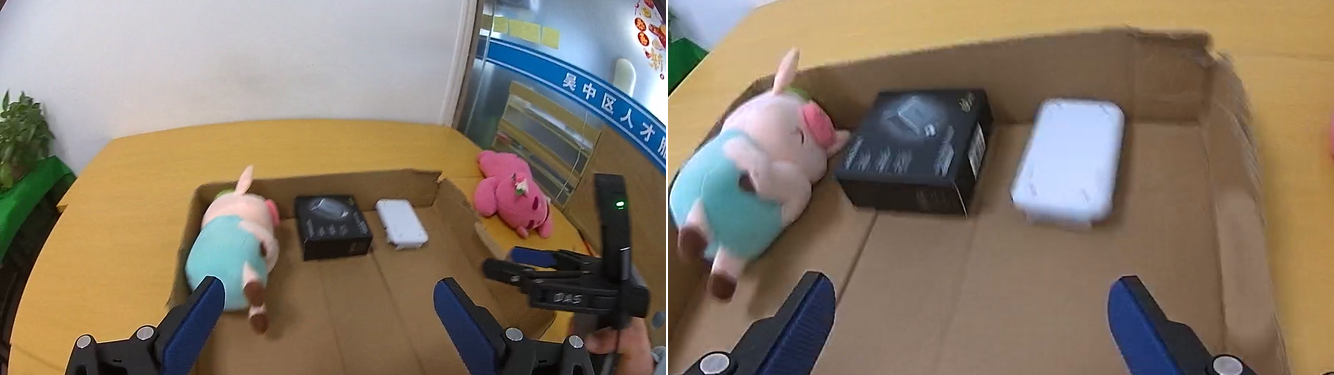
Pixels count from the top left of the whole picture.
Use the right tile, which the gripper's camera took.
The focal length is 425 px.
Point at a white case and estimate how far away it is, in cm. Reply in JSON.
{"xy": [1071, 164], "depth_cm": 28.8}
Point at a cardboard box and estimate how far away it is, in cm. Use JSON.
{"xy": [1235, 168], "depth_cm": 20.9}
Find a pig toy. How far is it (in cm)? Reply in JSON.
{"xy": [749, 174], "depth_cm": 29.2}
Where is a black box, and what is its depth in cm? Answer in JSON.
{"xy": [920, 151], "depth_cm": 30.6}
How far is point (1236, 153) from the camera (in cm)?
21.2
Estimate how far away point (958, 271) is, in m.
0.280
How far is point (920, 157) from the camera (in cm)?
30.1
